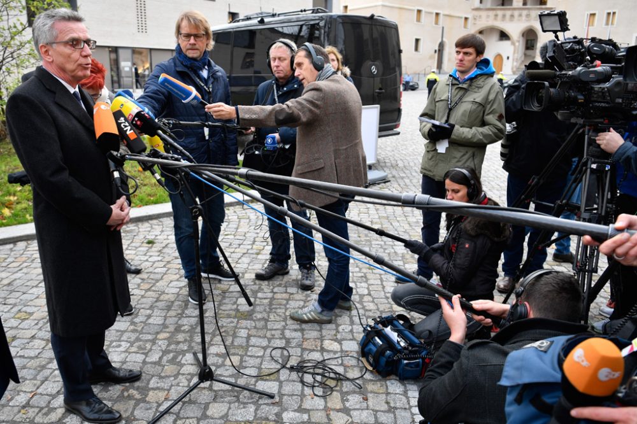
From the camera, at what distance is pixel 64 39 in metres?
2.33

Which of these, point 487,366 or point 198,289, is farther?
point 198,289

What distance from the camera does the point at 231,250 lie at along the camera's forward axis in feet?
17.0

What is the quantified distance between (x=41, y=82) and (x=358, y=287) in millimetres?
2956

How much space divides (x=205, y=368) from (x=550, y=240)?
2.61 m

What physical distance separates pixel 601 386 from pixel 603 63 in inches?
116

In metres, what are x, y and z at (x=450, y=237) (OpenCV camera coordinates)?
(0.90, 0.18, 3.26)

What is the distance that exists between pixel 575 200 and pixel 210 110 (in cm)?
429

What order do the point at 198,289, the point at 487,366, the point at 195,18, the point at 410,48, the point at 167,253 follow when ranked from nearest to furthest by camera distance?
the point at 487,366, the point at 198,289, the point at 195,18, the point at 167,253, the point at 410,48

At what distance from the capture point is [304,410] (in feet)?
9.05

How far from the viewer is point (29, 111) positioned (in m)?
2.23

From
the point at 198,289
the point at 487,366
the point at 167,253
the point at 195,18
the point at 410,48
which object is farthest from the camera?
the point at 410,48

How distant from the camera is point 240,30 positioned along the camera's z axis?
971 cm

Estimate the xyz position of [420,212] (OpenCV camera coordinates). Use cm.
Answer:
(140, 0, 656)

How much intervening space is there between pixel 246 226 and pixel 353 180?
270 cm

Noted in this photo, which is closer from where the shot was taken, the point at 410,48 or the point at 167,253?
the point at 167,253

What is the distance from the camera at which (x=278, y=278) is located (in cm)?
452

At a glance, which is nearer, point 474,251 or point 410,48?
point 474,251

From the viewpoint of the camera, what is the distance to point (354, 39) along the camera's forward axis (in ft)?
27.6

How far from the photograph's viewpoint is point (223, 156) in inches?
163

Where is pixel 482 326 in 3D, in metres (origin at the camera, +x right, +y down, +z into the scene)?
(0.97, 0.68, 2.82)

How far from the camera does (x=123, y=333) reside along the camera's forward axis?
3551 millimetres

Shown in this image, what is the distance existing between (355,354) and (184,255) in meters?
1.68
